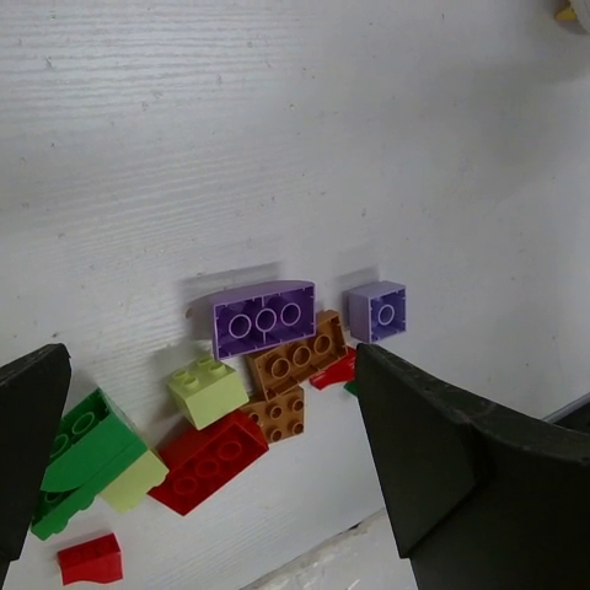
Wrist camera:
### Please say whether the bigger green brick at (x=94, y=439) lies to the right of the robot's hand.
no

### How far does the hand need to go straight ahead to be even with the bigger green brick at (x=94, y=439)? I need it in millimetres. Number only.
9

